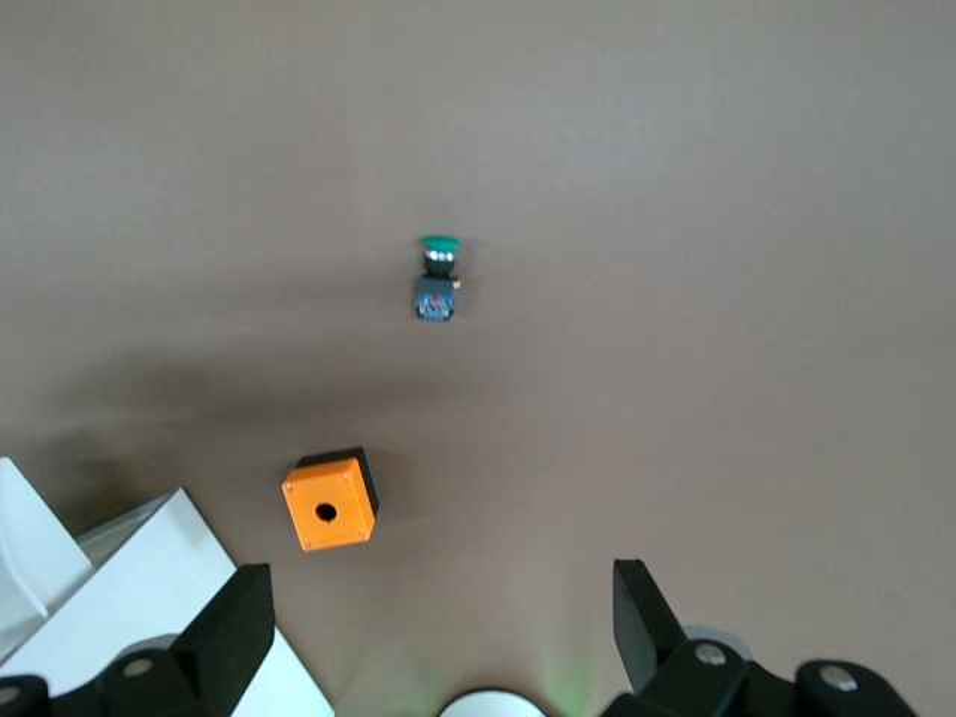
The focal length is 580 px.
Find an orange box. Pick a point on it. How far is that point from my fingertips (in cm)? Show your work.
Where the fingertips would meet: pixel (443, 571), depth ≈ 16.4 cm
Orange box: pixel (330, 489), depth ≈ 57.4 cm
Ahead = object depth - fingertip depth = 57.4 - 16.4 = 41.0 cm
Right of the fingertips ≈ -13.9 cm
Down from the fingertips ≈ 6.8 cm
Distance = √(ahead² + right² + down²) = √(41.0² + (-13.9)² + 6.8²) = 43.8 cm
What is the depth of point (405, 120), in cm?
53.6
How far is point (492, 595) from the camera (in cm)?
68.0
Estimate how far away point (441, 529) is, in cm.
65.6
